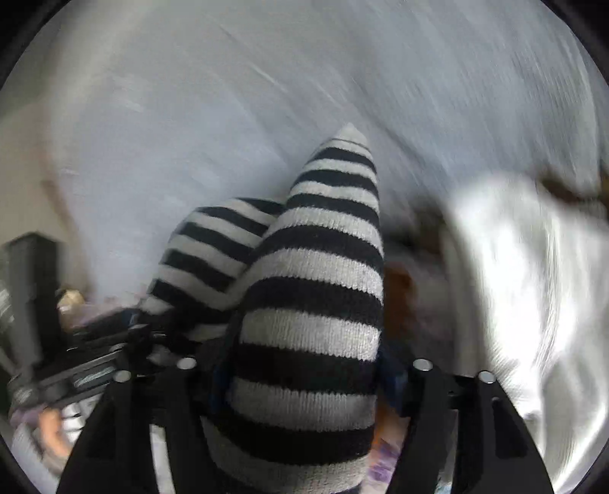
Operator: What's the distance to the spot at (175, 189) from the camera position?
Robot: Approximately 40.7 centimetres.
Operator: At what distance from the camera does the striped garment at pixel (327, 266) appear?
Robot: Looks like 9.6 centimetres.
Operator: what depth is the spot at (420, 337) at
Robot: I'd say 20.4 centimetres.
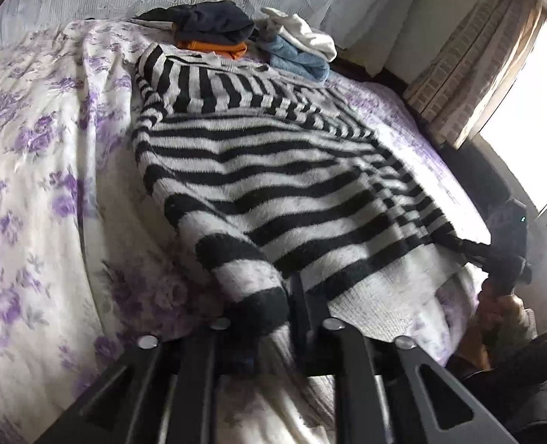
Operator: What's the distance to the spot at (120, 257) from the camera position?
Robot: Approximately 10.2 centimetres.
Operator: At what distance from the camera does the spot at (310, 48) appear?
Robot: Looks like 44.8 centimetres.
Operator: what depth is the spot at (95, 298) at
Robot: I'd say 8.4 centimetres.
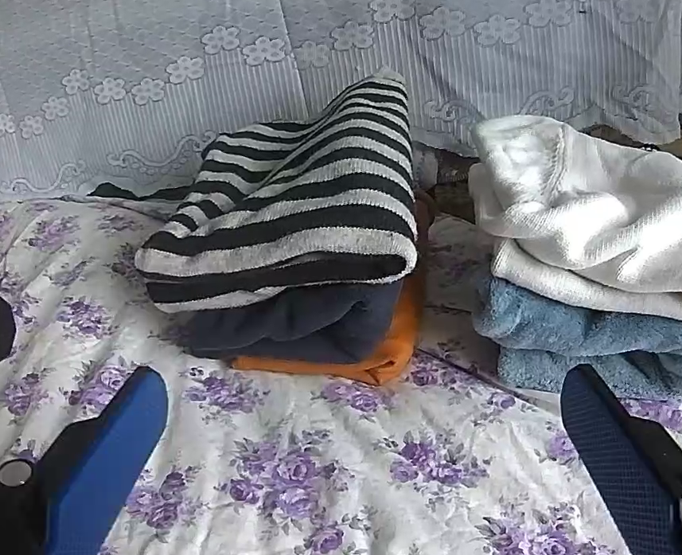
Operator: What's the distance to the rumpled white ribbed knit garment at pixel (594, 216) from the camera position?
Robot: Approximately 26.2 centimetres.
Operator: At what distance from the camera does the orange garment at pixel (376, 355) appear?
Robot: Looks like 33.3 centimetres.
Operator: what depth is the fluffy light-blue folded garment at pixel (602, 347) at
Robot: I'd say 28.2 centimetres.
